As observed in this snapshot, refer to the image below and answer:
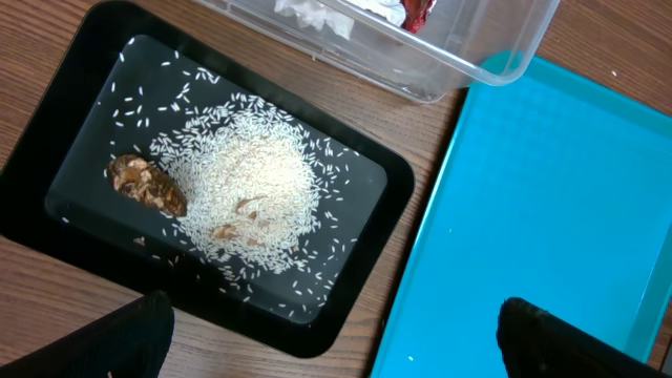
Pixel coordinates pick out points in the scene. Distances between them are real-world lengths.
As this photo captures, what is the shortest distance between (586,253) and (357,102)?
29.3 centimetres

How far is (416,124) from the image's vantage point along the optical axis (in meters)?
0.32

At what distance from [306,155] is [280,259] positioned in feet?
0.31

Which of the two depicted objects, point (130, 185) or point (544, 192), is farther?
point (544, 192)

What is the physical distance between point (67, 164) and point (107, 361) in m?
0.27

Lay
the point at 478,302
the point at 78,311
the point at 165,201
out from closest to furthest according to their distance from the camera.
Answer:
1. the point at 165,201
2. the point at 78,311
3. the point at 478,302

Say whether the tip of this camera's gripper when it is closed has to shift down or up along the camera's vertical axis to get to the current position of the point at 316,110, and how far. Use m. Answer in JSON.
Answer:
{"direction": "up", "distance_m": 0.099}

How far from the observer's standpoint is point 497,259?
342mm

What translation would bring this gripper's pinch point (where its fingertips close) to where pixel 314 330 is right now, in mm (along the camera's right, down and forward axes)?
(-20, 93, 213)

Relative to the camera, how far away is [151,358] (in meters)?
0.09

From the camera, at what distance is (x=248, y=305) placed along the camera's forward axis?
30.4 centimetres

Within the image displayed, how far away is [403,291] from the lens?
324mm

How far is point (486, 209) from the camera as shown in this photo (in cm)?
33.6

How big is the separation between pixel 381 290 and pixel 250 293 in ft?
0.40

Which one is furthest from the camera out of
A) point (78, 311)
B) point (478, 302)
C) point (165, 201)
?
point (478, 302)

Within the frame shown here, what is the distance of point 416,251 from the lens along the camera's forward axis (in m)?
0.32

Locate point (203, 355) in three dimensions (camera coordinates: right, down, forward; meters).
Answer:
(-0.119, 0.147, 0.301)

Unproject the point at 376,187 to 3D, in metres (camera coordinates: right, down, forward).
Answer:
(0.036, -0.002, 0.315)

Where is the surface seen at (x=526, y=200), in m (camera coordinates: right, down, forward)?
(0.191, 0.010, 0.342)

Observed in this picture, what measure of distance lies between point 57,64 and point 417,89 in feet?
0.96

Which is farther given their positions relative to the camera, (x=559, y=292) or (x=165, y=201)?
(x=559, y=292)

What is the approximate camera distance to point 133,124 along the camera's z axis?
10.80 inches

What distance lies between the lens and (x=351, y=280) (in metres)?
0.30

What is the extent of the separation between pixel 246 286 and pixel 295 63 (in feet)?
0.66

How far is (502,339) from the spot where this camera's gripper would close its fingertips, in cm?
4.8

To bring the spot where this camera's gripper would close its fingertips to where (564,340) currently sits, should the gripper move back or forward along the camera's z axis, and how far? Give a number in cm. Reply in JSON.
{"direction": "back", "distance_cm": 2.6}

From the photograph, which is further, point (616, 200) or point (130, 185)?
point (616, 200)
